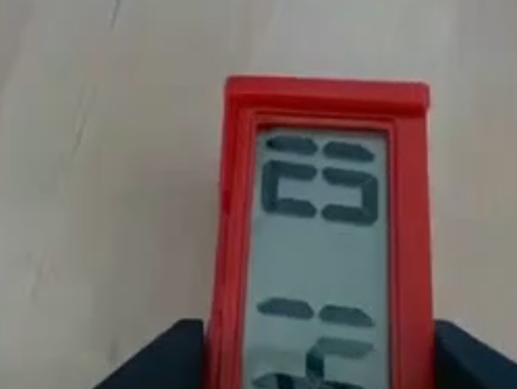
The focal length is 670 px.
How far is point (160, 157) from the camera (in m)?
0.137
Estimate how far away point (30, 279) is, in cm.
12.5
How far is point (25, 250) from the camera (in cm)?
12.8
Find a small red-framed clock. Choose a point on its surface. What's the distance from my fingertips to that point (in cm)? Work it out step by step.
Where the fingertips would meet: pixel (307, 351), depth: about 11.0 cm
Small red-framed clock: pixel (318, 331), depth: about 9.7 cm
Ahead = object depth - fingertip depth = 9.7 - 11.0 = -1.3 cm
Right of the fingertips: about 0.1 cm
Down from the fingertips: about -0.5 cm
Straight-line distance = sqrt(ahead^2 + right^2 + down^2) = sqrt((-1.3)^2 + 0.1^2 + (-0.5)^2) = 1.4 cm
